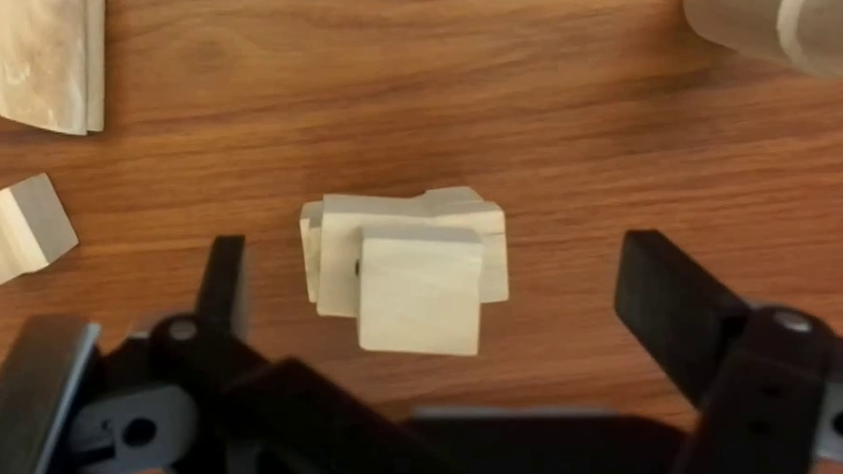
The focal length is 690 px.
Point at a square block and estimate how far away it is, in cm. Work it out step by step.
Position in the image: (421, 259)
Endpoints: (415, 352), (423, 225)
Span in the image = √((423 − 415)² + (352 − 225)²) = 127 px
Physical span ≈ 3.3 cm
Distance from the camera = focal length × physical span ÷ span in the image = 690 × 3.3 ÷ 127 = 17.9 cm
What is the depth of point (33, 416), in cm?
9.2
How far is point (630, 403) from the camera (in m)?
0.270
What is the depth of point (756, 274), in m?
0.258
